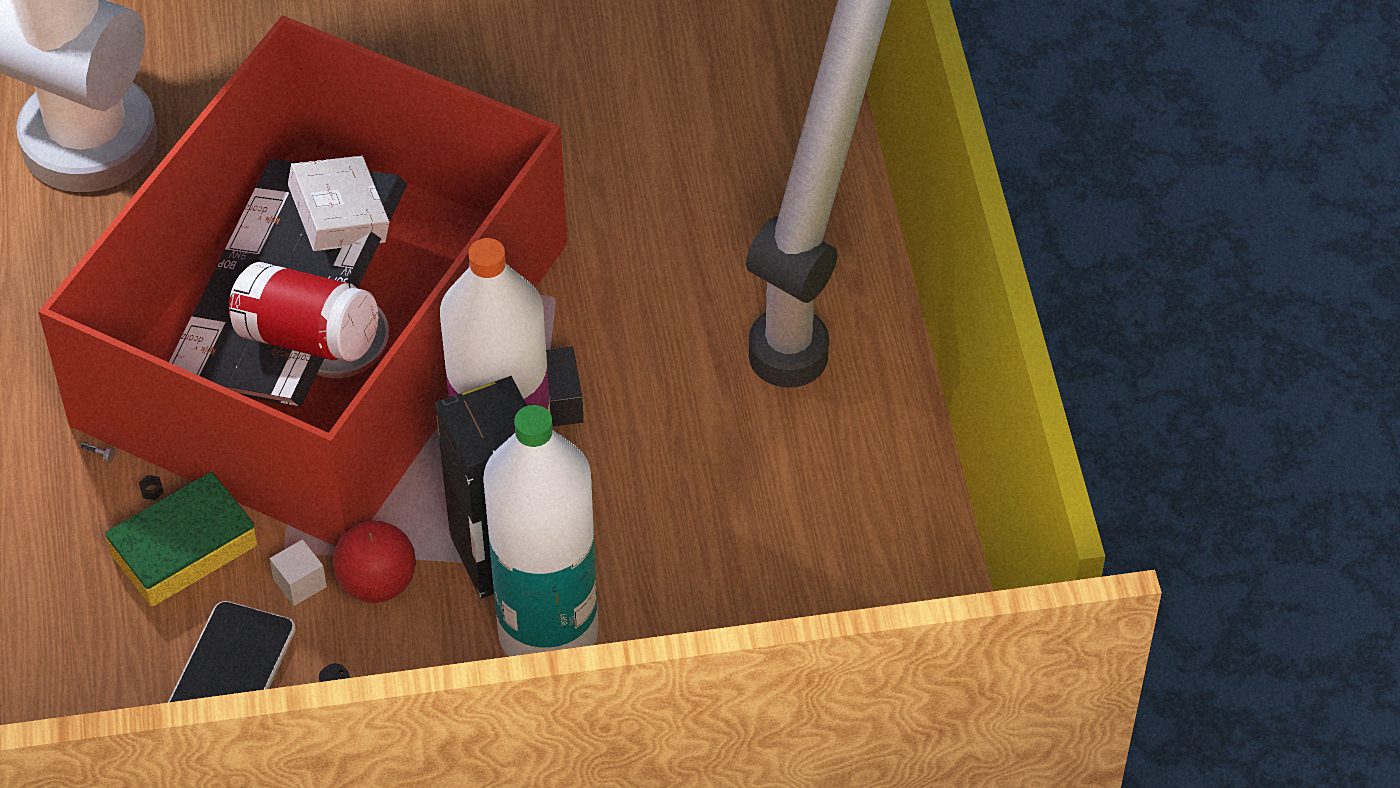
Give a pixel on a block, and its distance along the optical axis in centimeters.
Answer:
(564, 387), 292.1 centimeters

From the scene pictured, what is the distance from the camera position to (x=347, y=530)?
9.314 feet

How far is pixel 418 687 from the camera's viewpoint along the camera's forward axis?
7.330 feet

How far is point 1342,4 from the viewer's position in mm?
4464

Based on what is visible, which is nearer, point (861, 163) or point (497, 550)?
point (497, 550)

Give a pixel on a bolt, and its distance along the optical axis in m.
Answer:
(103, 452), 2.916 m

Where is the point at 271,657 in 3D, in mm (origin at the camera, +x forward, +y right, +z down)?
(2788, -372, 229)

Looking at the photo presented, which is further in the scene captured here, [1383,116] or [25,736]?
[1383,116]

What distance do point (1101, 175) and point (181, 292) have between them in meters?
1.623

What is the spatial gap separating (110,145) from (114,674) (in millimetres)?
581

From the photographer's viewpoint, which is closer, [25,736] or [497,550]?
[25,736]

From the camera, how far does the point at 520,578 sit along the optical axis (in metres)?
2.675

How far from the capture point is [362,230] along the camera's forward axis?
9.570ft

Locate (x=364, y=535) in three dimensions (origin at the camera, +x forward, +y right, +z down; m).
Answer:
(2.793, -0.292, 0.123)

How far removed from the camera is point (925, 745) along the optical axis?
2402mm

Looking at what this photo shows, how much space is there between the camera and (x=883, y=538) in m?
2.871

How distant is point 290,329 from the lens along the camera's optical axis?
9.331 ft

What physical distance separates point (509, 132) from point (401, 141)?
146 mm

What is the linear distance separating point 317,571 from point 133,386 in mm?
230
